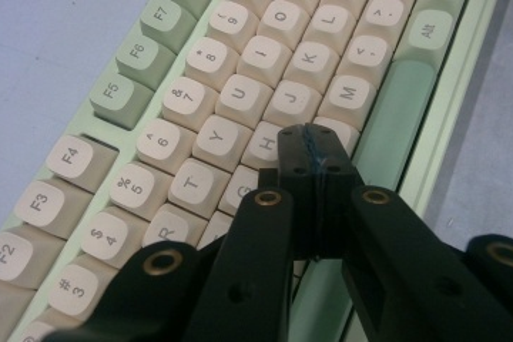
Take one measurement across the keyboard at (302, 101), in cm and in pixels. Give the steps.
Actual size: about 17.8 cm
Edges: (23, 193), (480, 44)
Size in the image = sqrt((480 - 23)^2 + (193 - 44)^2) = 481 px
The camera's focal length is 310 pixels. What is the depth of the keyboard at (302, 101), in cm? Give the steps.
Distance from the camera = focal length * actual size / size in the image = 310 * 17.8 / 481 = 11.5 cm
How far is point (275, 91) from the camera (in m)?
0.116
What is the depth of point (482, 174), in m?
0.124
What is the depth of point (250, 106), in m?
0.115
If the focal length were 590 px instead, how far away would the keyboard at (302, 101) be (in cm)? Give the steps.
Distance from the camera = focal length * actual size / size in the image = 590 * 17.8 / 481 = 21.8 cm
